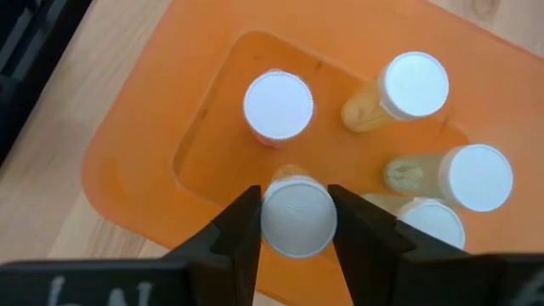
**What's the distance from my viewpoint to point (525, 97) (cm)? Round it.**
Estimated at 18 cm.

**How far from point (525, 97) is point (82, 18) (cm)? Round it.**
Straight line: 29 cm.

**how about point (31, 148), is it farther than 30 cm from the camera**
No

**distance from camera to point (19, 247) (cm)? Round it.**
Close to 16 cm.

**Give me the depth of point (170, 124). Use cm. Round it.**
16 cm, roughly.

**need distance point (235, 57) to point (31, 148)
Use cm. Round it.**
Looks like 13 cm.

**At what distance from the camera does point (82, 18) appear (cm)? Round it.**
Looks like 17 cm.

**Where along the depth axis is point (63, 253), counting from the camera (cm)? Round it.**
It's roughly 16 cm from the lens.

